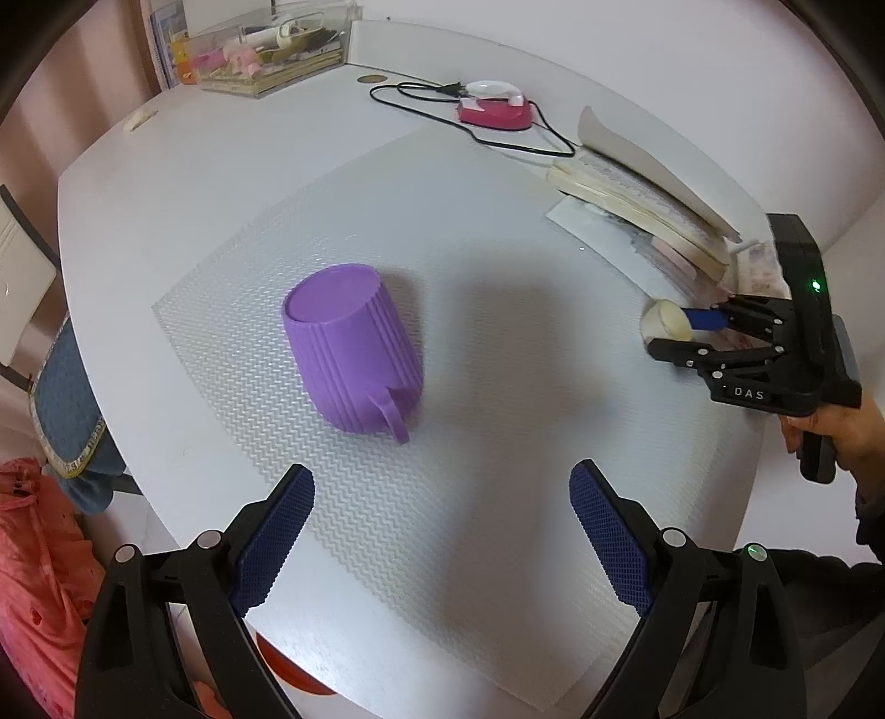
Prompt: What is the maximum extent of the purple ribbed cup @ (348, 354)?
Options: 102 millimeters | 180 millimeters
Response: 102 millimeters

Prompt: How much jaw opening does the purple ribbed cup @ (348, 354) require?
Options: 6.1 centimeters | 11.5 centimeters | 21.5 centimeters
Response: 6.1 centimeters

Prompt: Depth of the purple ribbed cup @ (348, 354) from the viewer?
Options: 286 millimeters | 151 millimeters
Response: 151 millimeters

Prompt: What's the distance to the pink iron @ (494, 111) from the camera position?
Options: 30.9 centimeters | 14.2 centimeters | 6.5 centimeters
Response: 30.9 centimeters

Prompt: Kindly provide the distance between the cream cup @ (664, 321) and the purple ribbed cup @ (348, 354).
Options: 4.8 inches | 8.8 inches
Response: 8.8 inches

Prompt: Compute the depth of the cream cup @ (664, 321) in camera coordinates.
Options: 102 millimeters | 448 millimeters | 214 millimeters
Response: 214 millimeters

